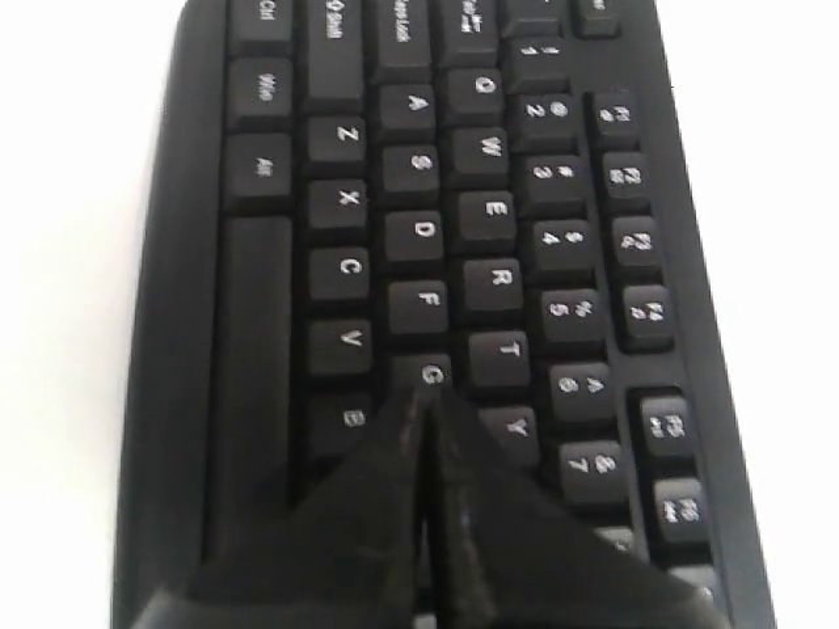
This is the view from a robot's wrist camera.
Lining up the fingers on the keyboard at <433, 223> means moving them 0 centimetres right and 3 centimetres up.
The keyboard at <433, 223> sits 16 centimetres from the camera.
